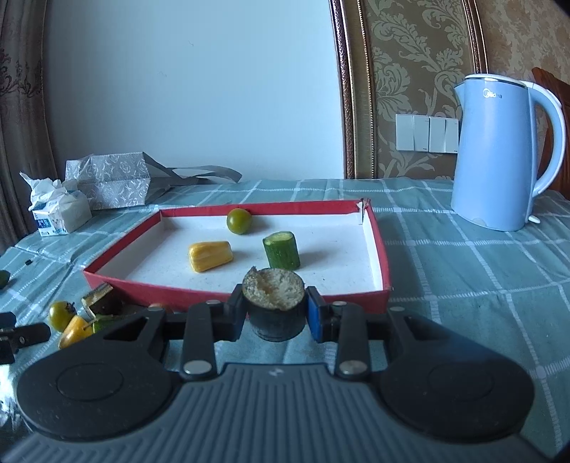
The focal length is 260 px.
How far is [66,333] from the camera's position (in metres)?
0.166

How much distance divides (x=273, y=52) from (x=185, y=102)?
30.4 cm

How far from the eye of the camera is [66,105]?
792mm

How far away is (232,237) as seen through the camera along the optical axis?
1.157 feet

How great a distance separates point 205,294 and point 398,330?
0.533ft

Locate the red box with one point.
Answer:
(374,229)

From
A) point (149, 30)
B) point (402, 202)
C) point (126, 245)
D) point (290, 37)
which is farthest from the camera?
point (149, 30)

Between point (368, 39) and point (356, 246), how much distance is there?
50.6 cm

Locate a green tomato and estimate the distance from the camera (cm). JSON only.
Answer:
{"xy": [239, 221], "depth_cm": 34.8}

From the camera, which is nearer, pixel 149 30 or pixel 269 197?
pixel 269 197

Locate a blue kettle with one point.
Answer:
(499, 152)

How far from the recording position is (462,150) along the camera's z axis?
0.336 m

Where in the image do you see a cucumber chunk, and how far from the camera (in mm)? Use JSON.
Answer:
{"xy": [281, 250], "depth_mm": 261}

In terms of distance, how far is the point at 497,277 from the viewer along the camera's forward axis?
0.210 m

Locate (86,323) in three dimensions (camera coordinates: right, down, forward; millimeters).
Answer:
(-171, 88, 185)

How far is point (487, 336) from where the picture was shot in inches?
5.94

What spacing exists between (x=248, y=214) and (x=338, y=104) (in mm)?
444

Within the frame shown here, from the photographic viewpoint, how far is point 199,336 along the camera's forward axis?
7.1 cm

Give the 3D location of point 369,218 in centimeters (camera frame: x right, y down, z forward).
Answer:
(11.4, -1.0, 31.0)

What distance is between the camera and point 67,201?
437 mm
